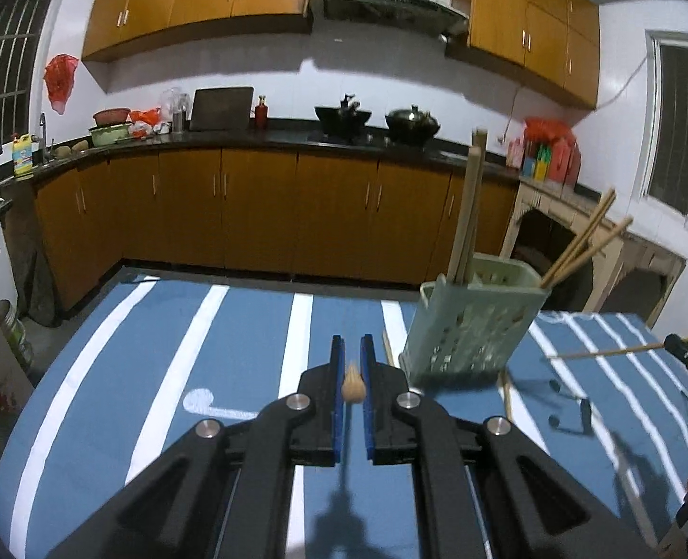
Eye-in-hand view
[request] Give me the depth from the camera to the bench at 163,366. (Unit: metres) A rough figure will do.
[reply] 0.3 m
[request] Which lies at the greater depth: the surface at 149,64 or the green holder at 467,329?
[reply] The surface at 149,64
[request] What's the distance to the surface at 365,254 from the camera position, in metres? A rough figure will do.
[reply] 1.6 m
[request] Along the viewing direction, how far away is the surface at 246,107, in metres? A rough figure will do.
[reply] 1.6 m
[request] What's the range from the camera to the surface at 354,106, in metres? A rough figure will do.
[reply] 1.3 m
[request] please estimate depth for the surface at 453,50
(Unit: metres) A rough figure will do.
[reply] 1.3 m
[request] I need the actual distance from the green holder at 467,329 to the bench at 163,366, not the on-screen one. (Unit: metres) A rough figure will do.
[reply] 0.3 m
